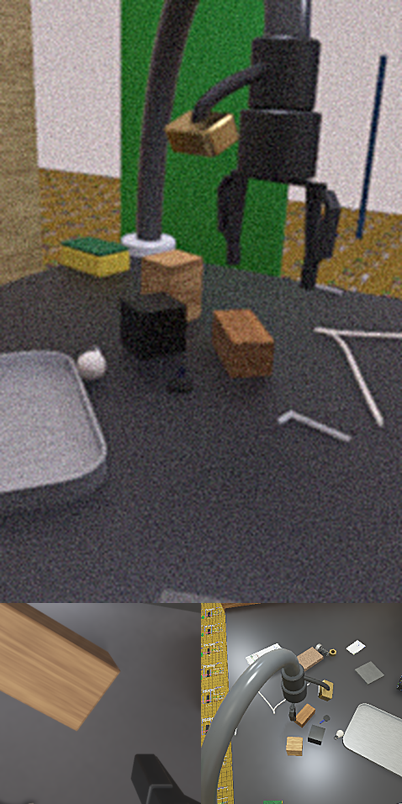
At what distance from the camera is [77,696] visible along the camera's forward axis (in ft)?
0.632

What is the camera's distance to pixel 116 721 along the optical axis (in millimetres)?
248

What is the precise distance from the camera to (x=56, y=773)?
0.259 metres

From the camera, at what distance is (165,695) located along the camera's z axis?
0.246 meters

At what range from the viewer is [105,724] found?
9.75 inches

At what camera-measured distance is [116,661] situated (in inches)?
9.04

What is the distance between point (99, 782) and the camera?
0.878ft
